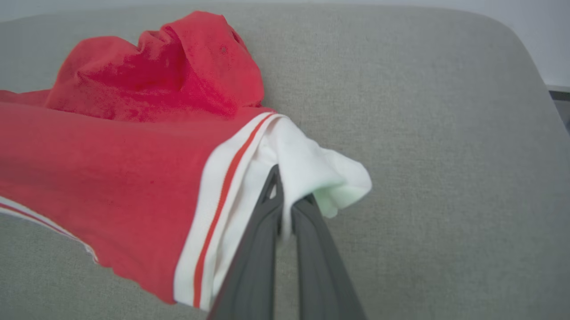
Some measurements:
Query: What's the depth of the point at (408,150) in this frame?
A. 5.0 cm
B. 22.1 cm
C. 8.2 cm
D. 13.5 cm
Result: B
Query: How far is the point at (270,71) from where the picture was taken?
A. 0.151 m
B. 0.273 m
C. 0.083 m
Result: B
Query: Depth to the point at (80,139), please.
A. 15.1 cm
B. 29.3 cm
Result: A
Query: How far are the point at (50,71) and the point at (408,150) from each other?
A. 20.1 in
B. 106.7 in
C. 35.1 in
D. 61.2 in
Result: A
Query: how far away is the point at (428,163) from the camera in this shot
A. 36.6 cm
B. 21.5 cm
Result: B
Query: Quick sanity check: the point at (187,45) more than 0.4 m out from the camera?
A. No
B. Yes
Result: A
